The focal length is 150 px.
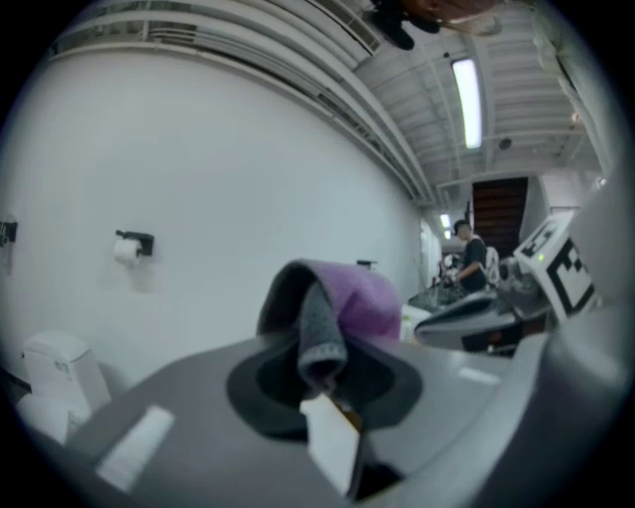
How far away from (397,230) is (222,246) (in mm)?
2394

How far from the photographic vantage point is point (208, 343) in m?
0.650

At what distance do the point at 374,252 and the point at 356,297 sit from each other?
1.761 metres

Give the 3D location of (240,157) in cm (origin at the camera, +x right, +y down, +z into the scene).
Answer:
(-48.4, -60.4, 77.0)

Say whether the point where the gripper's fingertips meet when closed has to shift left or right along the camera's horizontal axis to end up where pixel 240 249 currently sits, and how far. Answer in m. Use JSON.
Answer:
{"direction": "left", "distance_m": 0.454}

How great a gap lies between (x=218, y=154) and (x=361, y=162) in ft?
5.106

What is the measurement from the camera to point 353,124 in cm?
140.4

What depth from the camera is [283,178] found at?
96.7 centimetres

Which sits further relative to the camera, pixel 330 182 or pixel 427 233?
pixel 427 233

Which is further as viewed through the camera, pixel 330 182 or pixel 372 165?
pixel 372 165

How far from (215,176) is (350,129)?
144.1 cm

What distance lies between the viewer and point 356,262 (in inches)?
59.01

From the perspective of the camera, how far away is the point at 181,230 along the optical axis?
1.939 ft

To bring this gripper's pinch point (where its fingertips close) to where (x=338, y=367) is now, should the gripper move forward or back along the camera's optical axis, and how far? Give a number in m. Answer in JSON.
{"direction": "back", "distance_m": 0.035}

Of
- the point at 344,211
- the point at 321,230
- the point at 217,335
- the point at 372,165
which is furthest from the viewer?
the point at 372,165

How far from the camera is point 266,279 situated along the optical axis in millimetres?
897

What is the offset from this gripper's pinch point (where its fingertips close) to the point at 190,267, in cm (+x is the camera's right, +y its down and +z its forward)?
(-66.2, 1.2, 51.2)

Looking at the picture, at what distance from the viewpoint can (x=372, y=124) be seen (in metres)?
1.229

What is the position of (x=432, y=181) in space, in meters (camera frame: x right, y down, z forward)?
(2.152, -1.398, 2.272)

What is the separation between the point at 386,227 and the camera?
1.980 meters

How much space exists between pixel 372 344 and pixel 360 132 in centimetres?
211.1

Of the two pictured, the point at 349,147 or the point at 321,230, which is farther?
the point at 349,147

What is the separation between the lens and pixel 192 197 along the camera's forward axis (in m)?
0.620

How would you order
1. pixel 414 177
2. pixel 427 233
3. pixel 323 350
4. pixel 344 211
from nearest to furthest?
pixel 323 350
pixel 344 211
pixel 414 177
pixel 427 233

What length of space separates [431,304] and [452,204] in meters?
2.541

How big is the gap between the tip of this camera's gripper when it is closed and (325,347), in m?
0.038

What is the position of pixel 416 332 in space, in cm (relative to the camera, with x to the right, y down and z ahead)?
(11.1, 9.0, 14.1)
